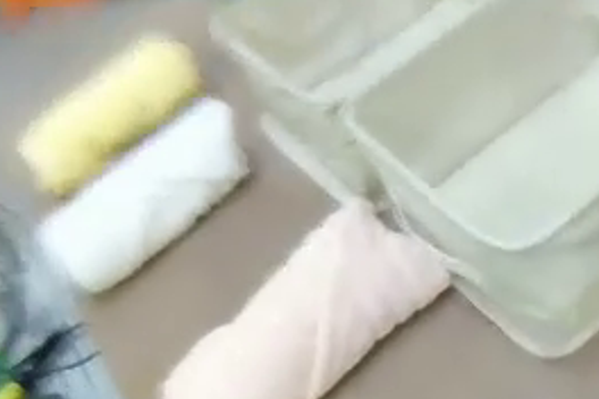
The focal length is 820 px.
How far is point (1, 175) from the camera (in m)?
2.656
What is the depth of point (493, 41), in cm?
66.1
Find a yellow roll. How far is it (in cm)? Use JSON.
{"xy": [66, 146], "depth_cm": 87.1}
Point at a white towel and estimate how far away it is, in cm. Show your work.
Location: (189, 164)
Edges: (62, 266), (235, 130)
Size in the image = √((235 - 62)² + (266 - 130)²) = 220 px
Real size ≈ 20.9 cm
Distance from the camera = focal length · real size / size in the image = 820 · 20.9 / 220 = 77.9 cm
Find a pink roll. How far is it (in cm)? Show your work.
Location: (359, 277)
Edges: (252, 298), (330, 387)
Size in the image = √((330 - 252)² + (387 - 298)²) = 118 px
Real size ≈ 8.7 cm
Distance from the camera = focal length · real size / size in the image = 820 · 8.7 / 118 = 60.5 cm
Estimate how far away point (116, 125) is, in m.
0.883
